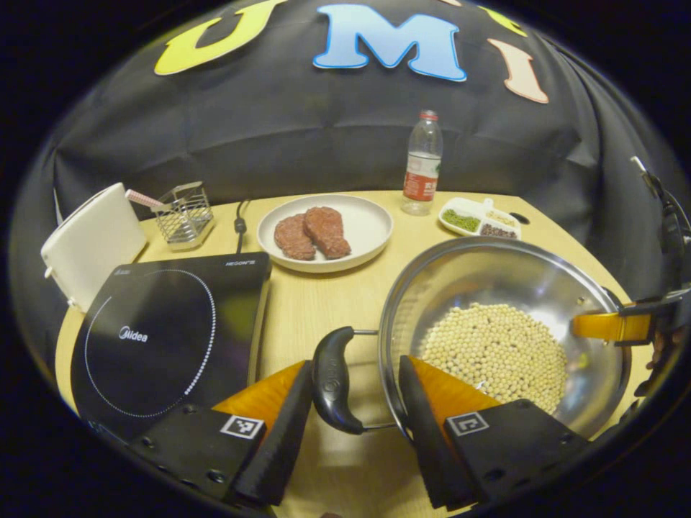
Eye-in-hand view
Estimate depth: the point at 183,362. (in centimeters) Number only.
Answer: 14.0
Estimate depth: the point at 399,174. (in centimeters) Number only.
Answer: 52.1
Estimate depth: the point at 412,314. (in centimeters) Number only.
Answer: 19.6
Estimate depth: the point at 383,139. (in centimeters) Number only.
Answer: 45.7
